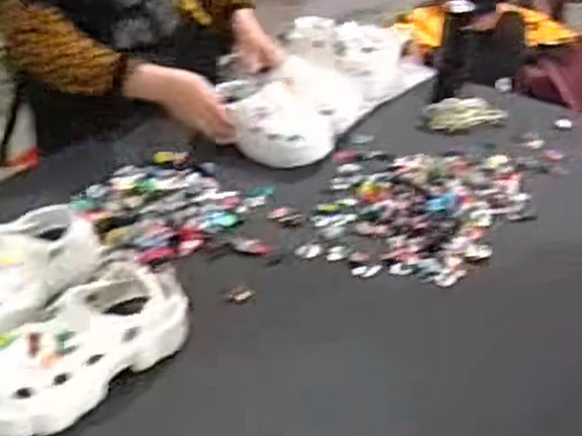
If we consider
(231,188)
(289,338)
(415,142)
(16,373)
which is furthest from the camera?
(415,142)

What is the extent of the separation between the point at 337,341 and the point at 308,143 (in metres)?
0.409

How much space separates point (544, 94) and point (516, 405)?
1401 millimetres

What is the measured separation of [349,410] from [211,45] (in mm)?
783

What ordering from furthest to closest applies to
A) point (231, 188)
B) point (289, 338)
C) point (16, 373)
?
1. point (231, 188)
2. point (289, 338)
3. point (16, 373)

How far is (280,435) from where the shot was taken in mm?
1018

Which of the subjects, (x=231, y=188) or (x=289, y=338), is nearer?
(x=289, y=338)

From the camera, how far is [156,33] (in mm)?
1380

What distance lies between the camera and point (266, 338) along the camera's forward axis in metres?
1.050

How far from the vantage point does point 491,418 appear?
1028 mm

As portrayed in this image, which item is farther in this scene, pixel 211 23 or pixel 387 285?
pixel 211 23

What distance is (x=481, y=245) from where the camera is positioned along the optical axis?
113.6 centimetres

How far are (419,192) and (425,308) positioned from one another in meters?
0.215

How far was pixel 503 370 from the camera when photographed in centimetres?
104.6

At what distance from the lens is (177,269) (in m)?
1.095

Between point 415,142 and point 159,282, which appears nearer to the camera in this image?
point 159,282

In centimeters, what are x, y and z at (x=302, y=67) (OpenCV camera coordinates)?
(2.0, -26.1, 135.6)

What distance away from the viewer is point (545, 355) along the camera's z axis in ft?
3.383

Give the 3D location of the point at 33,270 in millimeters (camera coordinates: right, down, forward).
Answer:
(-310, 63, 953)

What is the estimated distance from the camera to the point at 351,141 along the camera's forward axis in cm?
141.5

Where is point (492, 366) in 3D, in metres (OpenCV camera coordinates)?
(0.272, 0.200, 1.049)

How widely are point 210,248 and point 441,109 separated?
0.574 meters

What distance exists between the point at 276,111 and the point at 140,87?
9.10 inches
